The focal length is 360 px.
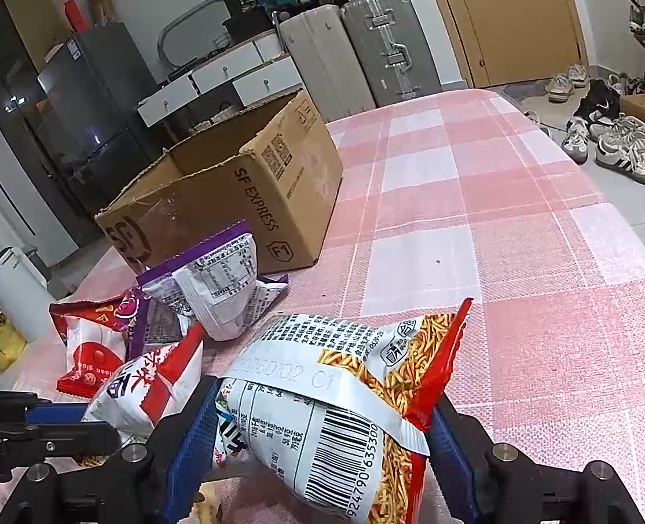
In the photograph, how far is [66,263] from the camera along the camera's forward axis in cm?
265.8

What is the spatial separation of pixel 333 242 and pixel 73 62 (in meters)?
2.405

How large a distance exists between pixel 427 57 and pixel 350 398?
195.8 centimetres

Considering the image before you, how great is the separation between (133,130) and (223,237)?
7.120ft

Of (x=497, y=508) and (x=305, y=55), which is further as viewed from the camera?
(x=305, y=55)

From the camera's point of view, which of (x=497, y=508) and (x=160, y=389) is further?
(x=160, y=389)

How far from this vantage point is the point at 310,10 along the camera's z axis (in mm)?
1518

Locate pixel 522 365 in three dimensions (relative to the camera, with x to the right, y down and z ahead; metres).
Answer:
(0.087, 0.043, 0.132)

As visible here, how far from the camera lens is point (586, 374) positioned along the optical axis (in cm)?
11.3

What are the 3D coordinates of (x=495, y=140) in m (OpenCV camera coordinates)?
(0.169, -0.123, 0.307)

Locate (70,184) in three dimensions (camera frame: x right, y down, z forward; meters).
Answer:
(-1.869, -0.630, 2.138)

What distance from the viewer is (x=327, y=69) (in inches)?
67.14

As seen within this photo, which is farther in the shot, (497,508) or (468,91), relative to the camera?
(468,91)

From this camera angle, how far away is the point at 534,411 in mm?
113

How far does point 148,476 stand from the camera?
6.3 cm

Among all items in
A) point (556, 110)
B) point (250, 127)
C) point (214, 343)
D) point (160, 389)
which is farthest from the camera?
point (556, 110)

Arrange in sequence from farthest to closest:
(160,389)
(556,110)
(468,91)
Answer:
(556,110) > (468,91) > (160,389)

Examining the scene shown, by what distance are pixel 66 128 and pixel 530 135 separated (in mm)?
2637

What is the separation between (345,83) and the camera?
1.746 meters

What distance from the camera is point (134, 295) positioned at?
0.226 m

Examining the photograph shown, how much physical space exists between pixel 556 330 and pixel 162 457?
0.161 metres

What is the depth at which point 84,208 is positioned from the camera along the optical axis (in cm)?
226.3

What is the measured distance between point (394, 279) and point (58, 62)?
258.4 centimetres
